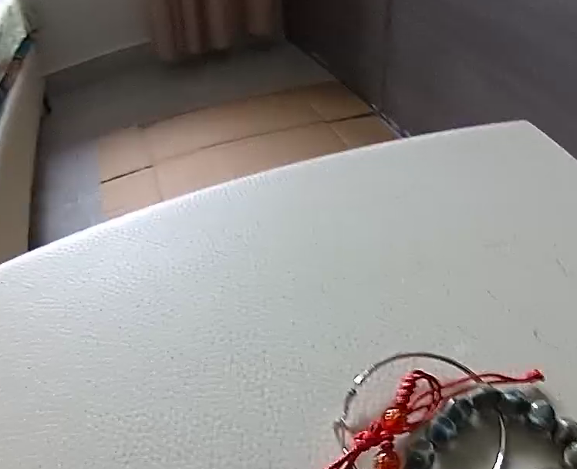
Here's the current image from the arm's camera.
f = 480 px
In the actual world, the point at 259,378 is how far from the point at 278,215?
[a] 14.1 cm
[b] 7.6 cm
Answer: [b] 7.6 cm
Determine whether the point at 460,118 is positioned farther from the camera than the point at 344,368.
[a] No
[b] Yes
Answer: [b] Yes
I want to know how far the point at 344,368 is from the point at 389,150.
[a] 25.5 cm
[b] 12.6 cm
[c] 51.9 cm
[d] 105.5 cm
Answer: [b] 12.6 cm
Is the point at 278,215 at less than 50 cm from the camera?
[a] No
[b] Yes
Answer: [b] Yes
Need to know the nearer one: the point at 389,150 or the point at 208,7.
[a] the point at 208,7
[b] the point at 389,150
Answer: [b] the point at 389,150
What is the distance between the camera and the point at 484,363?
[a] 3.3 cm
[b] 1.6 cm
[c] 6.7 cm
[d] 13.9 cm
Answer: [d] 13.9 cm
